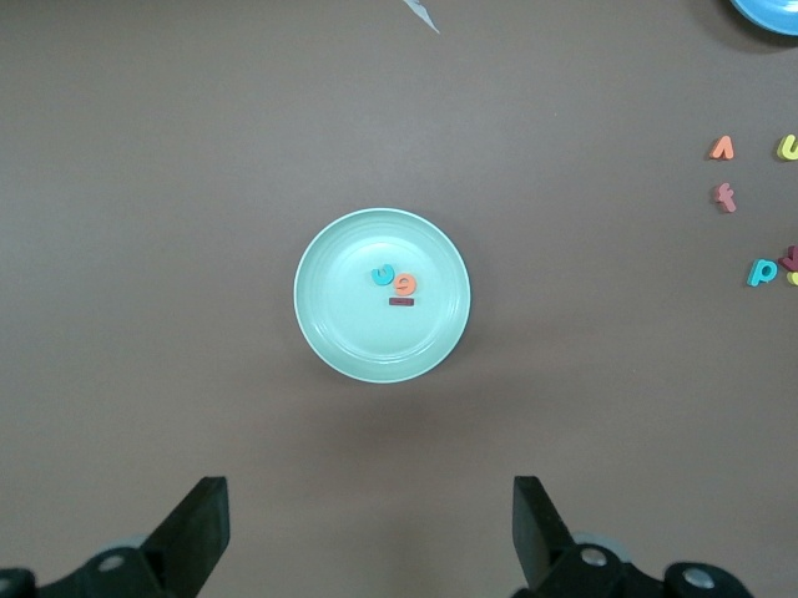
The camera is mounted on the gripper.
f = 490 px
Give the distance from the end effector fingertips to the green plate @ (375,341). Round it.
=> 0.40 metres.
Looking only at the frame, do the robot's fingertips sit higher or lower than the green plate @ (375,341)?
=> Lower.
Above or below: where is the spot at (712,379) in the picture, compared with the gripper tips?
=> Above.
